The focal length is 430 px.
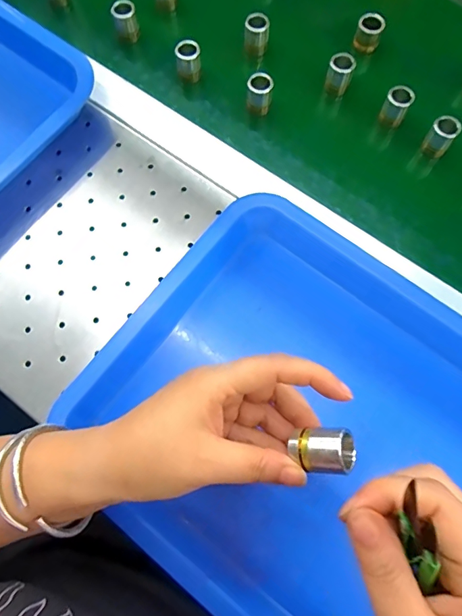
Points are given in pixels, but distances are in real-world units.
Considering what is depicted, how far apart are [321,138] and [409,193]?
0.331 ft

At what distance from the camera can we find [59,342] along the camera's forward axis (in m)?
0.35

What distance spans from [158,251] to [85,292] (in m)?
0.07

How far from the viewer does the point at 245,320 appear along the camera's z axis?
0.36 m

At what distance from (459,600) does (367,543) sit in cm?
3.8

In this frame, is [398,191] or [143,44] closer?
[398,191]

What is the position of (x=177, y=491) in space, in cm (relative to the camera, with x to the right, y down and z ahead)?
(-2.7, 9.3, 21.9)

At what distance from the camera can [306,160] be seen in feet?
1.33

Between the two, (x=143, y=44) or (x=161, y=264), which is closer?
(x=161, y=264)

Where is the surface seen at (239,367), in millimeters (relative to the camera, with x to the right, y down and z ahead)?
(4, 31, 228)

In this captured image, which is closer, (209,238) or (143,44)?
(209,238)

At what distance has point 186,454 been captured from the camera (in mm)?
213

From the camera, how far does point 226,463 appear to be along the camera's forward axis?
0.714 ft

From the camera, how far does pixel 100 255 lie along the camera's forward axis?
1.212 feet

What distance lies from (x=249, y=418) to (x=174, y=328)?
11.6cm

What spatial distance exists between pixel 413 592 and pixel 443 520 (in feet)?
0.10

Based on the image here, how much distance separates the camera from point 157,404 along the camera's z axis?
0.744ft

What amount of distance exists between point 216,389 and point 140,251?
18.7 cm

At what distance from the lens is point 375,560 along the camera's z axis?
172 mm

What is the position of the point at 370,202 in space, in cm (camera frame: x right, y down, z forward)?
(12.5, -9.5, 38.7)

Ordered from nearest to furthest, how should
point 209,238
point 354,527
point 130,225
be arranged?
1. point 354,527
2. point 209,238
3. point 130,225

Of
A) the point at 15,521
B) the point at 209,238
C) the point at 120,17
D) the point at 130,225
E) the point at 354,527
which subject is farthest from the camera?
the point at 120,17

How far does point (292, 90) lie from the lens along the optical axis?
1.494ft
